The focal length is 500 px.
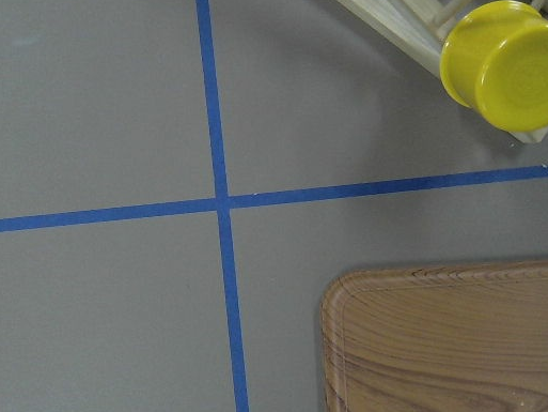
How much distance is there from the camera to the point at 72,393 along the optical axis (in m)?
0.397

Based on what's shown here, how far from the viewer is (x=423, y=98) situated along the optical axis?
0.431m

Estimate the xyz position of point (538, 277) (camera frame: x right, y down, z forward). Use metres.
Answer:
(0.221, 0.060, 0.423)

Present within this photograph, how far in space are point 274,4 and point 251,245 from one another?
0.206 m

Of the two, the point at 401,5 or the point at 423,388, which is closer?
the point at 401,5

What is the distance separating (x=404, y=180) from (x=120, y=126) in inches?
9.61

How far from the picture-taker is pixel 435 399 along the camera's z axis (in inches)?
16.01

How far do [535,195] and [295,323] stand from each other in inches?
9.19

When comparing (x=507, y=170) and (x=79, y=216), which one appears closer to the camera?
(x=79, y=216)

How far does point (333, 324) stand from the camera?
40.4cm

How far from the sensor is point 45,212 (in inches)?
15.89

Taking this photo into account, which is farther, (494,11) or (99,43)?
(99,43)

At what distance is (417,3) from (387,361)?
0.882 feet

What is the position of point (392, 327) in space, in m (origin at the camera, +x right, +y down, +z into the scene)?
(0.096, 0.099, 0.407)

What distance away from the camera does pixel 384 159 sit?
0.427 metres

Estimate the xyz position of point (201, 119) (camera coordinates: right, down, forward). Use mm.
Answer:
(-61, -73, 417)

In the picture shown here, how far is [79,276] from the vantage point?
403 mm

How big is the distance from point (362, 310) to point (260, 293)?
3.34 inches

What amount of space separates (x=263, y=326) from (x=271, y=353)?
0.023 m

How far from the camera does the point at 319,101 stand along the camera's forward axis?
426mm

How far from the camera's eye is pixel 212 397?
0.405 m

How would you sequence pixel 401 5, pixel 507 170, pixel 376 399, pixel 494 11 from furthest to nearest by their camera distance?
pixel 507 170 → pixel 376 399 → pixel 401 5 → pixel 494 11

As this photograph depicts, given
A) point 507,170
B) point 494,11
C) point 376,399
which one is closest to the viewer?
point 494,11
